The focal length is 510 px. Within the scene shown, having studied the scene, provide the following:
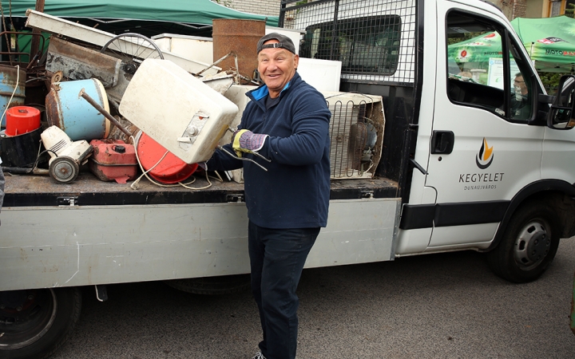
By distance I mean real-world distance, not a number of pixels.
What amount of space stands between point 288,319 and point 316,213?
57 cm

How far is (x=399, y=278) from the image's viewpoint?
452 centimetres

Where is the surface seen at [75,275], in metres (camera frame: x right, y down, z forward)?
(-1.10, 0.50, 2.62)

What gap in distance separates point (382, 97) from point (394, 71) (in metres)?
0.20

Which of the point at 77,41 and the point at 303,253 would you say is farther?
the point at 77,41

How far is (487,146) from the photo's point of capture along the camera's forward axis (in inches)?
144

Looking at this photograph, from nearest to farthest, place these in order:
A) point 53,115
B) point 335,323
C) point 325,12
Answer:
point 53,115 < point 335,323 < point 325,12

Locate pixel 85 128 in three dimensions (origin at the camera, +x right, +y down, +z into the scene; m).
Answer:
(-1.22, -0.31, 3.07)

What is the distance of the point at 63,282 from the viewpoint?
2611 millimetres

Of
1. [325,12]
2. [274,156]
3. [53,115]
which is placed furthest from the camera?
[325,12]

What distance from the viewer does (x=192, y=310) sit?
3658 mm

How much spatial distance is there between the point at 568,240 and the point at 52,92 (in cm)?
566

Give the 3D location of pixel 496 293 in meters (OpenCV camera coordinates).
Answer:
(1.75, 0.96, 4.25)

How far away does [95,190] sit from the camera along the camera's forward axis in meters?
2.60

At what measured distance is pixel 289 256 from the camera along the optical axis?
8.23 ft

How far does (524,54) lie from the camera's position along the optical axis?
3.89 m

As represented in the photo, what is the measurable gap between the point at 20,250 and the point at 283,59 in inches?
62.7

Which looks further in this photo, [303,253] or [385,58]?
[385,58]

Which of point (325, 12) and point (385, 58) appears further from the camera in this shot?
point (325, 12)

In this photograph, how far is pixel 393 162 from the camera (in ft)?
11.5

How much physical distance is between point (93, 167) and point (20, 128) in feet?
1.69

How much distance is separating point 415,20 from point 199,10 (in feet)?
17.9

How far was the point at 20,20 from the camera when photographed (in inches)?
304
